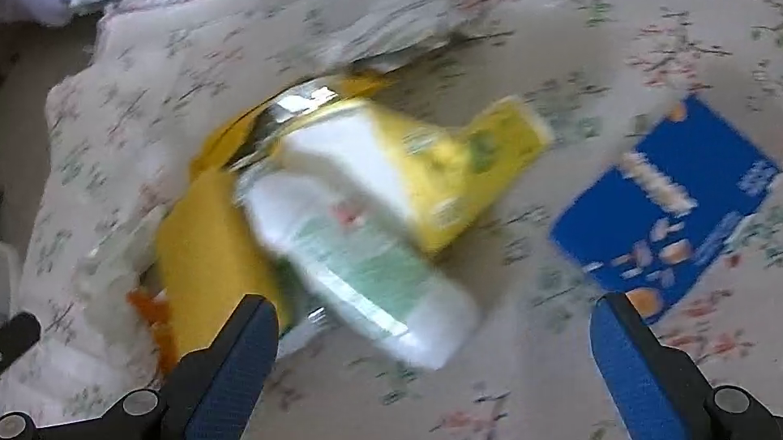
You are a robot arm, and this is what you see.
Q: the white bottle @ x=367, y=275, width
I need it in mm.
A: 39 mm.
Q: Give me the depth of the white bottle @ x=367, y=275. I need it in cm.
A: 19.2 cm.
